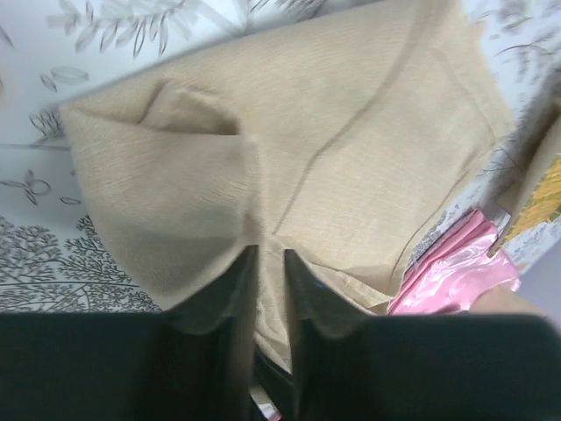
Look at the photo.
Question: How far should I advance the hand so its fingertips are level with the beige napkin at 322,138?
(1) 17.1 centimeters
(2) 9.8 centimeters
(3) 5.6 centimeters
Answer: (3)

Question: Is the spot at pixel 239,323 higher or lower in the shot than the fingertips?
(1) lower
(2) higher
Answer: (1)

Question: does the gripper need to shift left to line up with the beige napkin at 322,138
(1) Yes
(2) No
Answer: (2)

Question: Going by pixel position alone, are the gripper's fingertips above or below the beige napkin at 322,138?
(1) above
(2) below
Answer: (2)

